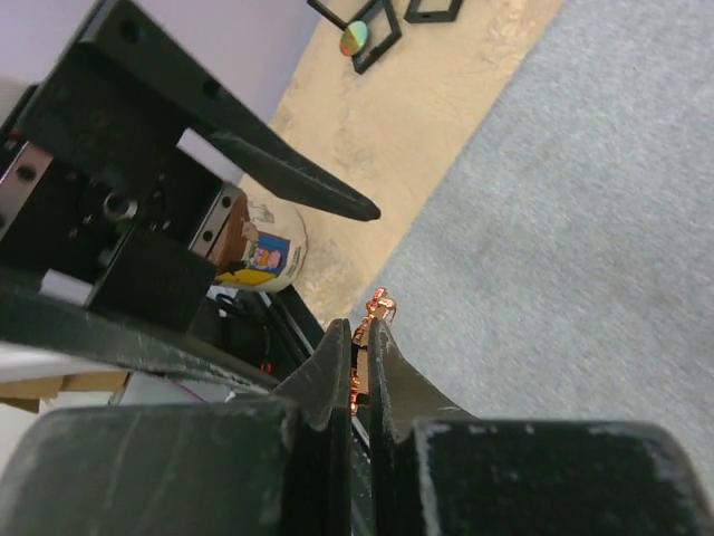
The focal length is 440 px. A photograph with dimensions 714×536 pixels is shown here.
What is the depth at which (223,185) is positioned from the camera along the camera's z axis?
219 millimetres

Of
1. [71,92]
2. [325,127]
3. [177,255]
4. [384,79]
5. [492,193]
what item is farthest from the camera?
[325,127]

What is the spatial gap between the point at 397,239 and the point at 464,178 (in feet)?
0.299

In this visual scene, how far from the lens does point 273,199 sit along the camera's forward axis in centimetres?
61.2

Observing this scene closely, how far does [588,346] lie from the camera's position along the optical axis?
1.007 ft

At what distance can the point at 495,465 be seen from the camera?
3.1cm

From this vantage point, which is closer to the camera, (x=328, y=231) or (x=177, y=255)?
(x=177, y=255)

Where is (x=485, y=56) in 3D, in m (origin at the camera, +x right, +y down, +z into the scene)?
(0.113, -0.205, 0.410)

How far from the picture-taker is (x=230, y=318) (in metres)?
0.536

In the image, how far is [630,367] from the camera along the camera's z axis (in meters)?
0.287

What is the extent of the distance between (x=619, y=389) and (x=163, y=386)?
2.317 feet

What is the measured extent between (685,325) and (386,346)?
25.0 centimetres

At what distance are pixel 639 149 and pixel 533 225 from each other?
88 mm

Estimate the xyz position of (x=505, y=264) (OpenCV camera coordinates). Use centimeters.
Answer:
(11.5, -0.9, 36.1)

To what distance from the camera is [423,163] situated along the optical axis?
442mm

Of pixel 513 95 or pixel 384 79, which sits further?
pixel 384 79

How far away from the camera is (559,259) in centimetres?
33.1

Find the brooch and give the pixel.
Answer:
[369, 318]
